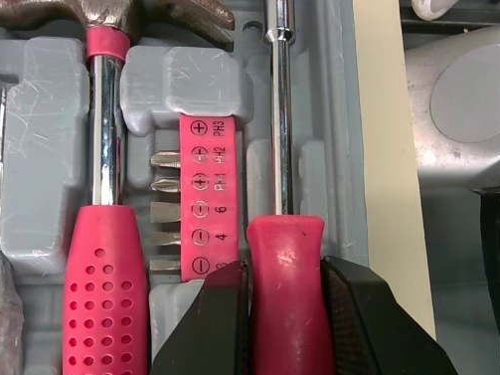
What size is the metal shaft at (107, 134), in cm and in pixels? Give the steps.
Actual span ≈ 4.4 cm
Edge pixels: (107, 56), (107, 204)
Span in the image = 204 - 56 = 148 px
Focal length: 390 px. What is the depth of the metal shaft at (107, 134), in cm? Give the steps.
Depth = focal length · actual span / span in the image = 390 · 4.4 / 148 = 11.6 cm
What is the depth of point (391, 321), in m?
0.07
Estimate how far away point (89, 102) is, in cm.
11.4
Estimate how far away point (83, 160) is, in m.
0.11
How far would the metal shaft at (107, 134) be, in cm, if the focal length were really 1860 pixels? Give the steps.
Depth = focal length · actual span / span in the image = 1860 · 4.4 / 148 = 55.3 cm
